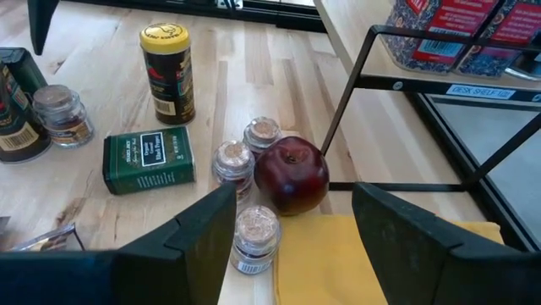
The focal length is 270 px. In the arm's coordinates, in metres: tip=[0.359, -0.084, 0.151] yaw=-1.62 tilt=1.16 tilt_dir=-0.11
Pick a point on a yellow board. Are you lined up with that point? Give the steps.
Yellow board: pixel (338, 263)
Spot straight below the gripper: below the picture
Offset right in the picture ≈ 0.074 m
Offset up in the picture ≈ 0.041 m
Picture right, in the arm's axes = (cos(yaw), sin(yaw)) = (cos(-1.62), sin(-1.62)) = (-0.049, -0.999)
Picture up, in the arm's axes = (-sin(yaw), cos(yaw)) = (0.999, -0.049)
Move = offset right × picture right + offset up × picture up = 0.074 × (-0.049, -0.999) + 0.041 × (0.999, -0.049) = (0.037, -0.076) m
New position = tip + move = (0.359, -0.084) + (0.037, -0.076) = (0.396, -0.160) m
Length of the move = √(0.037² + (-0.076)²) = 0.085 m
Lined up (within 0.02 m)? 0.085 ≥ 0.02, so no
